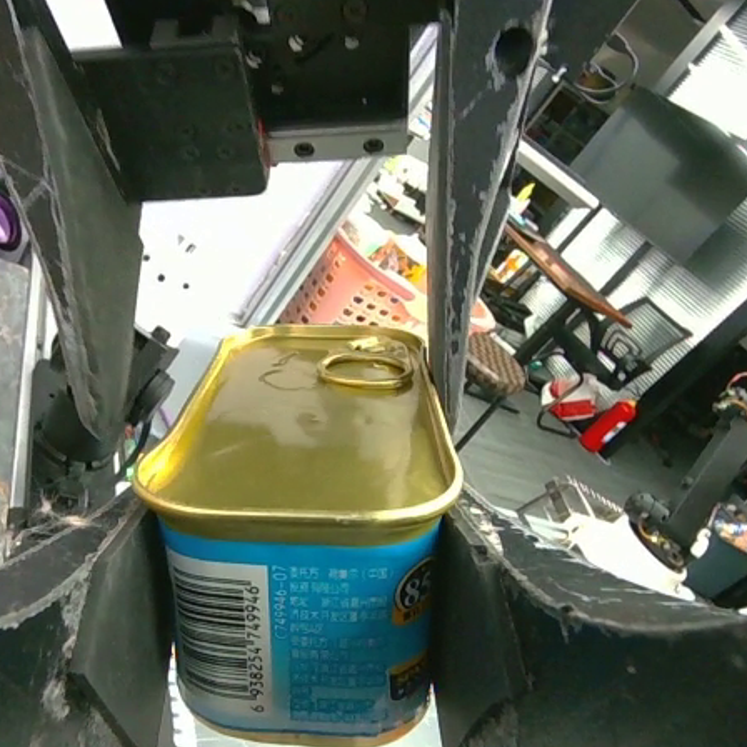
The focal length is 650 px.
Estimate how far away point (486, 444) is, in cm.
303.3
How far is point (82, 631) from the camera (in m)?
0.076
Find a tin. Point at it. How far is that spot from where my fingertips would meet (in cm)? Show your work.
Where the fingertips would meet: at (298, 465), depth: about 14.9 cm
Tin: at (299, 484), depth: about 10.6 cm
Forward = object depth - fingertip depth = 10.6 - 14.9 = -4.3 cm
Right of the fingertips: about 0.1 cm
Down from the fingertips: about -0.2 cm
Straight-line distance = sqrt(forward^2 + right^2 + down^2) = sqrt((-4.3)^2 + 0.1^2 + (-0.2)^2) = 4.3 cm
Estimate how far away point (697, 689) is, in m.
0.047
